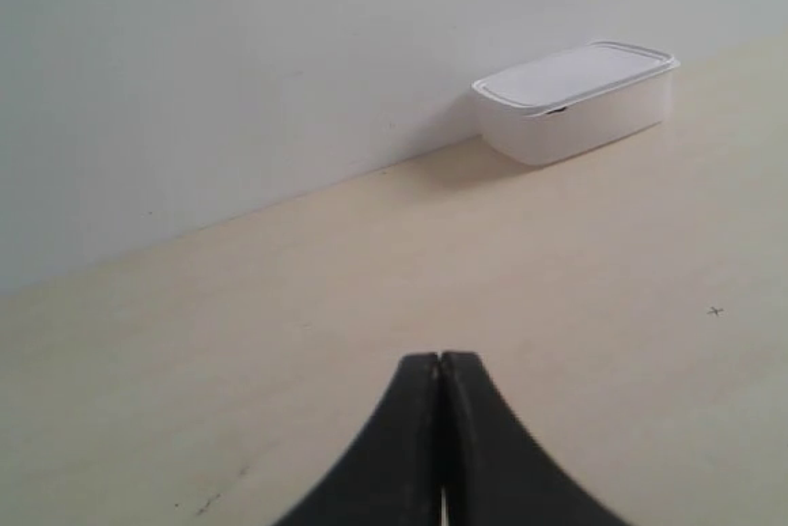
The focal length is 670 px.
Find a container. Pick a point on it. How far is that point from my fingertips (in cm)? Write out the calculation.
Where the fingertips would meet: at (441, 402), depth ≈ 12.0 cm
Container: at (548, 110), depth ≈ 61.2 cm
Forward = object depth − fingertip depth = 61.2 − 12.0 = 49.2 cm
Right of the fingertips ≈ 10.4 cm
Down from the fingertips ≈ -13.6 cm
Distance = √(forward² + right² + down²) = √(49.2² + 10.4² + (-13.6)²) = 52.1 cm
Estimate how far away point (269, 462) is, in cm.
37.7
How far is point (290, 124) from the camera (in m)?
0.658
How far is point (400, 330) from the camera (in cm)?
45.9
